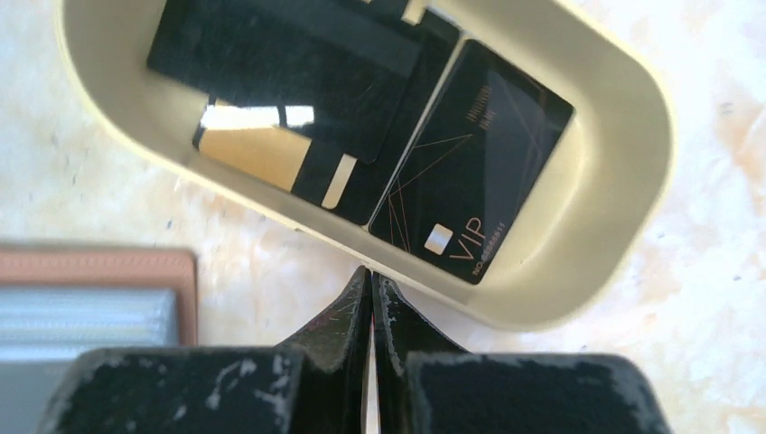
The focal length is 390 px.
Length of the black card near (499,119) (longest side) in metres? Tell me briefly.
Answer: The estimate for the length of the black card near (499,119) is 0.085 m.
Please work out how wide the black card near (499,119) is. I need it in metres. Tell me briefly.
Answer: A grasp on the black card near (499,119) requires a jaw opening of about 0.052 m.
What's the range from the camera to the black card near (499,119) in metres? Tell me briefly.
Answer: In camera coordinates, the black card near (499,119) has a depth of 0.157 m.
